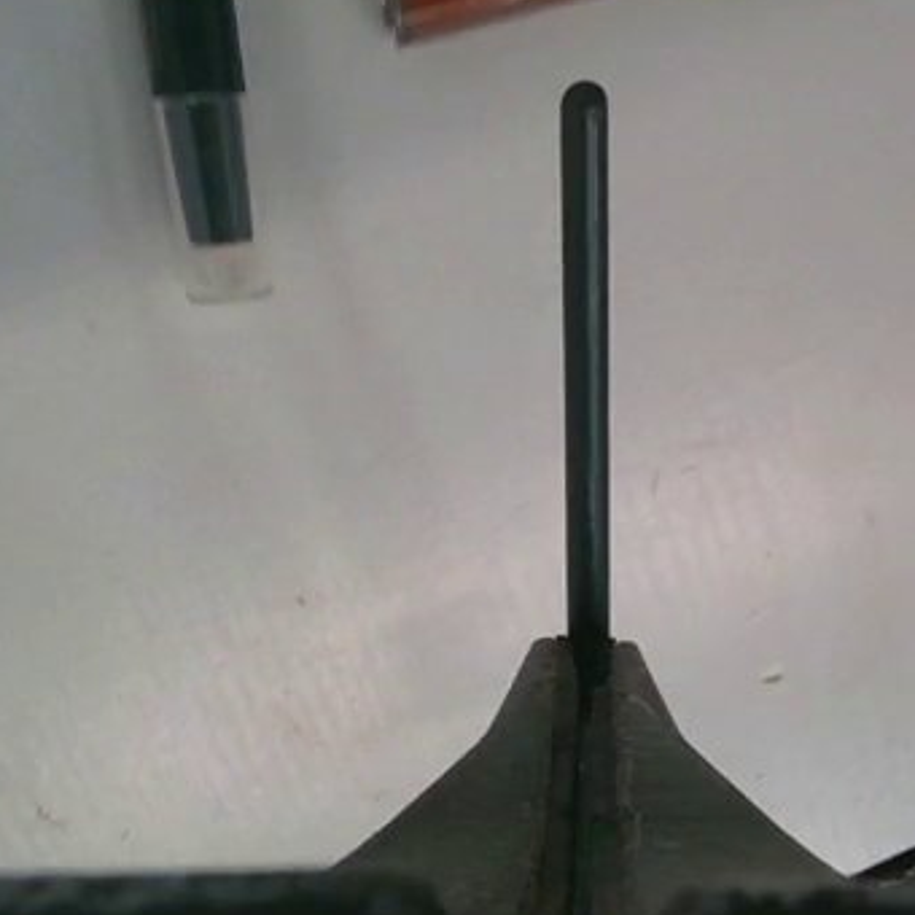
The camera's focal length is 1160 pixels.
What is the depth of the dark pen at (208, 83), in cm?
20.9
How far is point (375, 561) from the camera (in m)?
0.255
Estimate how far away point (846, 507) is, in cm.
28.5
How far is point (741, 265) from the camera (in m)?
0.258
